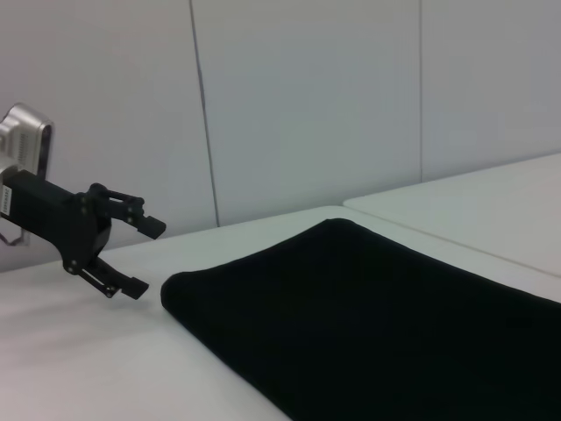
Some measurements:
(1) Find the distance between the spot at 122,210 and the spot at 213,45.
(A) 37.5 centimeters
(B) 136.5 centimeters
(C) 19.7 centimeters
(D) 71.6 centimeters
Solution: (A)
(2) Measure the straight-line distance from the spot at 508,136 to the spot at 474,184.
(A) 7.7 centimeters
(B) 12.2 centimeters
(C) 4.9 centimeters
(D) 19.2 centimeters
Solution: (D)
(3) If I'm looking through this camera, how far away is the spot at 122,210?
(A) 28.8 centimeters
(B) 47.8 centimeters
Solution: (B)
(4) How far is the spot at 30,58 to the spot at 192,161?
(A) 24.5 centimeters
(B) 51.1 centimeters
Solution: (A)
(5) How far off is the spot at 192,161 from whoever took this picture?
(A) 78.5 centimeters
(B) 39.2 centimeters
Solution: (A)
